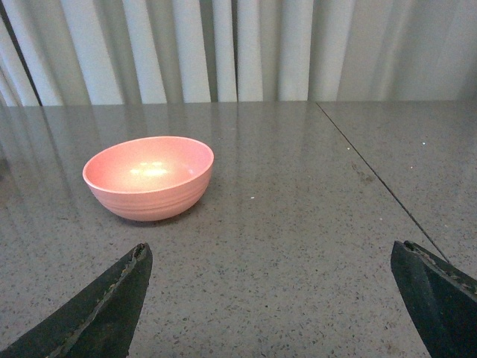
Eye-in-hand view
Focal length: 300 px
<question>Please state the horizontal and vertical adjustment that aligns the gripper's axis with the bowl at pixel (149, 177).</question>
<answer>left by 4.8 in, down by 4.5 in</answer>
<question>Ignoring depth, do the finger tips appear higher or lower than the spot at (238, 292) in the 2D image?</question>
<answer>higher</answer>
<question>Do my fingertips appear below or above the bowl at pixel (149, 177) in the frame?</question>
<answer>below</answer>
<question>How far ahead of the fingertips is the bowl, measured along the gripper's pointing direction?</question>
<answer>around 10.1 in</answer>
